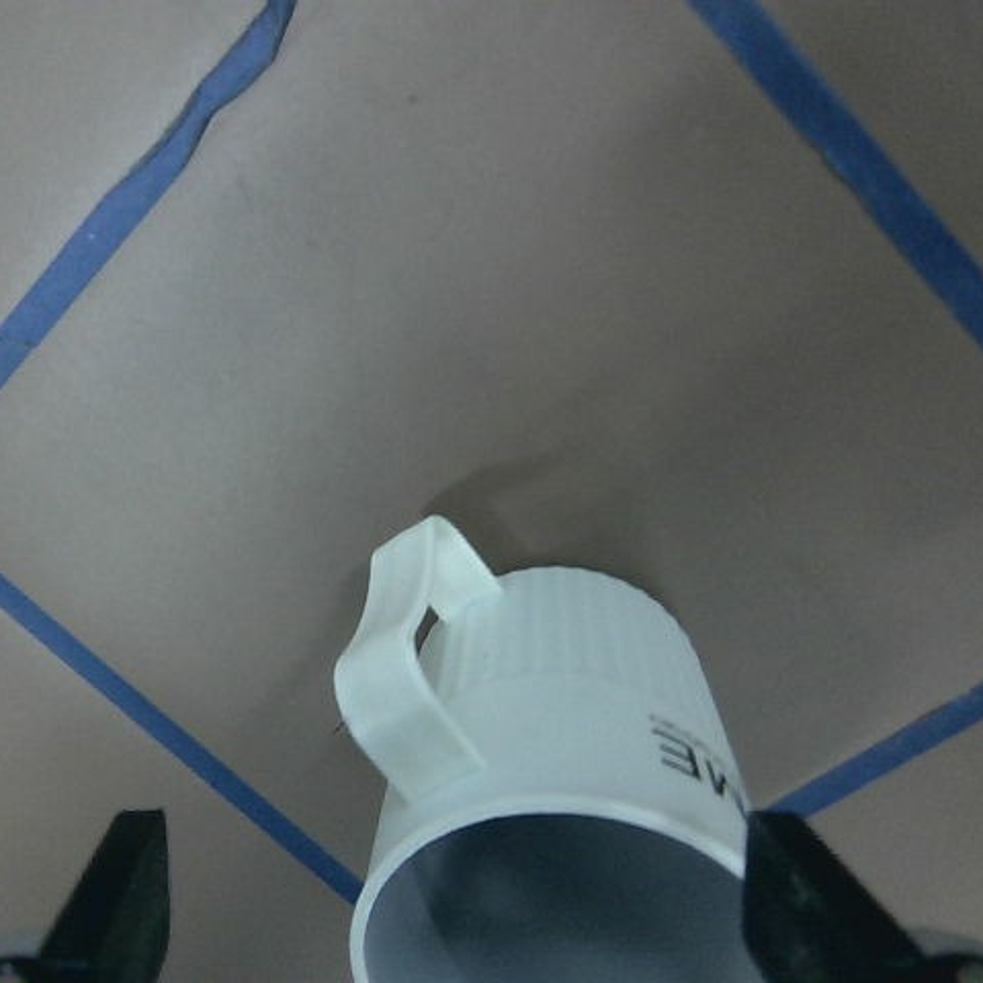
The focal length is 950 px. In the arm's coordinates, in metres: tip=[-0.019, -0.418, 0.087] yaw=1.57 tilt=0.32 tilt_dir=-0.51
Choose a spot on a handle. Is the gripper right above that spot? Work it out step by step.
Handle: at (410, 666)
Going straight down, the gripper lands at: (454, 788)
Gap right in the picture: about -0.008 m
Gap up in the picture: about 0.021 m
Picture right, in the arm's axes = (cos(yaw), sin(yaw)) = (cos(1.57), sin(1.57)) = (0.001, 1.000)
Picture up, in the arm's axes = (-sin(yaw), cos(yaw)) = (-1.000, 0.001)
Move = gap right * picture right + gap up * picture up = -0.008 * (0.001, 1.000) + 0.021 * (-1.000, 0.001) = (-0.021, -0.008) m
Target = tip + move = (-0.019, -0.418) + (-0.021, -0.008) = (-0.040, -0.426) m
Length of the move = sqrt((-0.021)^2 + (-0.008)^2) = 0.022 m
Lined up (within 0.02 m)? 0.022 >= 0.02, so no
